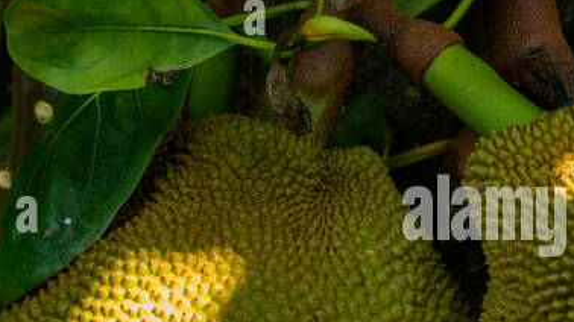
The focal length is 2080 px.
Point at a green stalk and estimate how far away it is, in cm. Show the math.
Position in the image: (476, 91)
Opposite edges: (428, 64), (530, 123)
Apparent size = √((530 - 428)² + (123 - 64)²) = 118 px
Actual size ≈ 5.1 cm
Distance from the camera = focal length · actual size / apparent size = 2080 · 5.1 / 118 = 89.9 cm
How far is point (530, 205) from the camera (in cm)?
87.4
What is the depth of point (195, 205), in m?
0.932
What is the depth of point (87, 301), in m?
0.907
